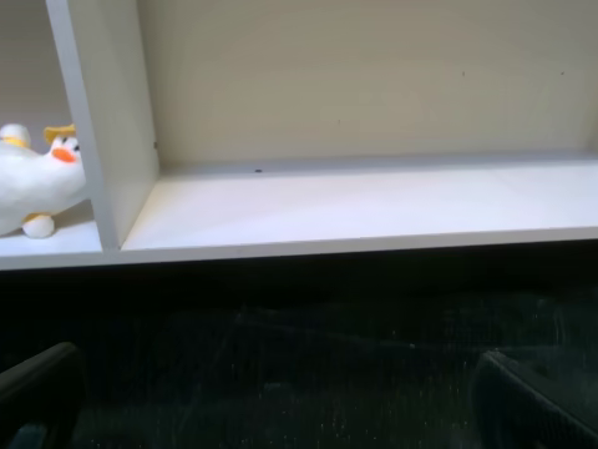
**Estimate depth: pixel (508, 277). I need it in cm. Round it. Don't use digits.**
forty-three centimetres

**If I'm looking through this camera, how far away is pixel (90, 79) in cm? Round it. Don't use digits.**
twenty-six centimetres

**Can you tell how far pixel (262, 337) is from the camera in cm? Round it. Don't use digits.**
thirty-five centimetres

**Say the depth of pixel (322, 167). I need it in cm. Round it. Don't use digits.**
forty-six centimetres

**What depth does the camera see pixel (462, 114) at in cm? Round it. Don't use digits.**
forty-nine centimetres

